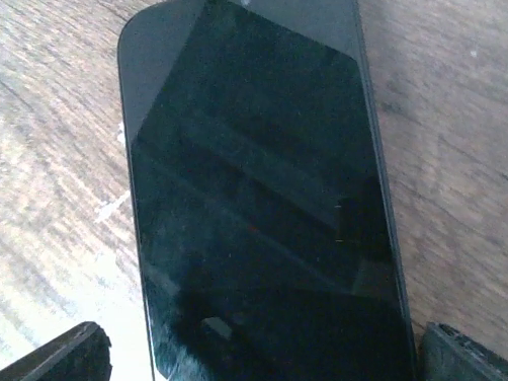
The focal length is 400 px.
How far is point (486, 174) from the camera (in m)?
0.097
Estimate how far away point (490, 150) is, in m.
0.097
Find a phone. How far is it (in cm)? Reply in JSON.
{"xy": [283, 346], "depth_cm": 9.9}
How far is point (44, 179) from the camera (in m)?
0.137
